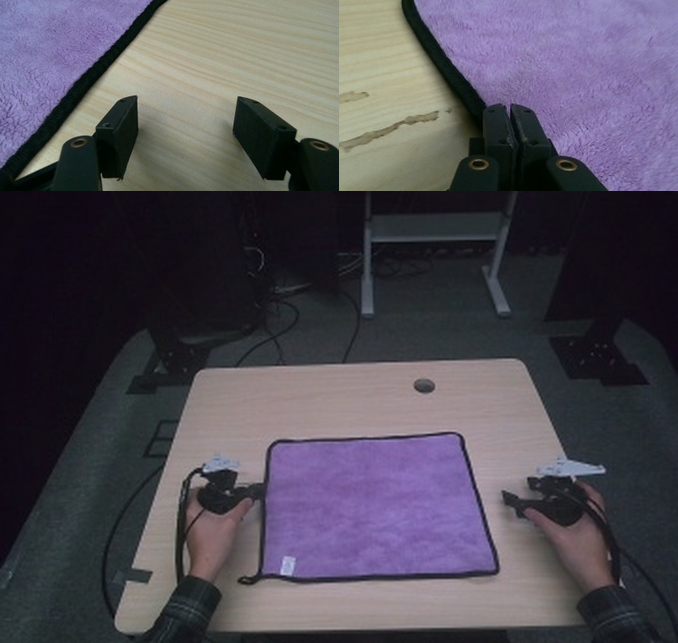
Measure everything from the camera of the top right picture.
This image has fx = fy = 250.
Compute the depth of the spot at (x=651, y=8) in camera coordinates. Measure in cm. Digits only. 25.6
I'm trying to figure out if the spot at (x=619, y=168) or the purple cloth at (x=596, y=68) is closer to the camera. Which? spot at (x=619, y=168)
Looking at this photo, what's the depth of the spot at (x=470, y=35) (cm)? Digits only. 16.9
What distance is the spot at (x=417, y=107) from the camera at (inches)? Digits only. 5.1
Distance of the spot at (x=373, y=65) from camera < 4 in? No.
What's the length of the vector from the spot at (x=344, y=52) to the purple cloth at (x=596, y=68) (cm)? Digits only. 16.4
